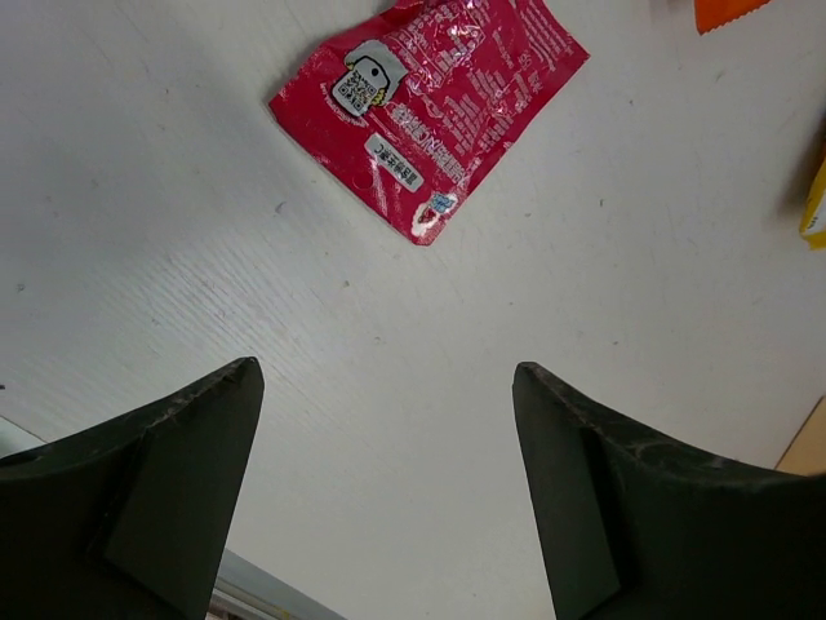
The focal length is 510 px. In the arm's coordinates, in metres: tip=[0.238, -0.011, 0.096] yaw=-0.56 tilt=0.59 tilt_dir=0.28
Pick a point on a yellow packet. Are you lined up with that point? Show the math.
Yellow packet: at (813, 229)
Where the gripper would land: (315, 276)
Error right in the picture ≈ 0.286 m
Error up in the picture ≈ -0.004 m
Picture right, in the arm's axes = (cos(yaw), sin(yaw)) = (cos(-0.56), sin(-0.56)) = (0.847, -0.531)
Picture up, in the arm's axes = (-sin(yaw), cos(yaw)) = (0.531, 0.847)
Move = error right · picture right + error up · picture up = 0.286 · (0.847, -0.531) + (-0.004) · (0.531, 0.847) = (0.240, -0.155) m
Target = tip + move = (0.238, -0.011) + (0.240, -0.155) = (0.478, -0.166) m
Length of the move = √(0.240² + (-0.155)²) = 0.286 m
Lined up (within 0.02 m)? 0.286 ≥ 0.02, so no
